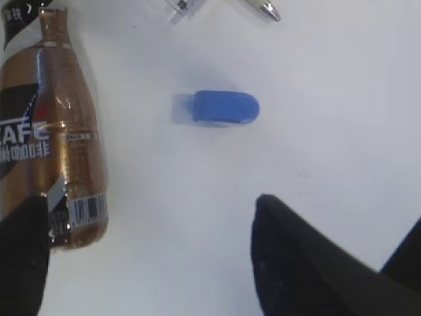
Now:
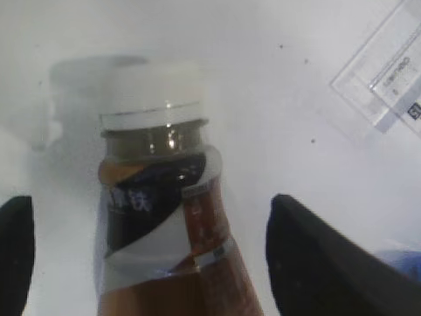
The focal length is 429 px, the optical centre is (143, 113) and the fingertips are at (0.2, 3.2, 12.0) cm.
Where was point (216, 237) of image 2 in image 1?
[58, 37]
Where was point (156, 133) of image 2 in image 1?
out of view
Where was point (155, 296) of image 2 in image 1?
[22, 56]
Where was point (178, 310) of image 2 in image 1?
[33, 61]
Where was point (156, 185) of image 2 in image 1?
[25, 5]
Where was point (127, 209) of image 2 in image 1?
[12, 21]
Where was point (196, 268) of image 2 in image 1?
[44, 45]
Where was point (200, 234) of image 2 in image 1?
[48, 32]
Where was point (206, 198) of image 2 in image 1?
[54, 18]
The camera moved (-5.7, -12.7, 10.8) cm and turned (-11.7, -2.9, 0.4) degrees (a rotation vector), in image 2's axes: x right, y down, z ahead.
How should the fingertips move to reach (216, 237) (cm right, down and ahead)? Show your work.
Match in image 1: (58, 37)
Lens distortion: small
With the camera's turn undone = (58, 37) rotated by (11.7, 2.9, -0.4) degrees = (75, -56)
Shift in y = -56 − 237 = -293 px
Pixels from centre = -56 − 113 = -169 px
Depth = (focal length × move down − pixels from centre × move ahead) / shift = (429 × (-12.7) − (-169) × 10.8) / (-293) = (-5448.3 − (-1825.2)) / (-293) = -3623.1 / (-293) = 12.4 cm
Right of the camera = (x − centre x) × depth / focal length = (216 − 143) × 12.4 / 429 = 2.1 cm
Down from the camera = (y − centre y) × depth / focal length = (237 − 113) × 12.4 / 429 = 3.6 cm
From the fingertips = (right, down, depth) − fingertips = (2.1, 3.6, 12.4) − (0.2, 3.2, 12.0) = (1.9, 0.4, 0.4) cm
Would closing now pinch that exact spot? yes
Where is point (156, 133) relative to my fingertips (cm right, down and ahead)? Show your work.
Match in image 1: out of view, so can't triangulate
Depth by eye ≈ 11.8 cm
Right of the camera = (x − centre x) × depth / focal length = (156 − 143) × 11.8 / 429 = 0.4 cm
Down from the camera = (y − centre y) × depth / focal length = (133 − 113) × 11.8 / 429 = 0.6 cm
From the fingertips = (right, down, depth) − fingertips = (0.4, 0.6, 11.8) − (0.2, 3.2, 12.0) = (0.2, -2.6, -0.2) cm
Would closing now pinch that exact spot? no
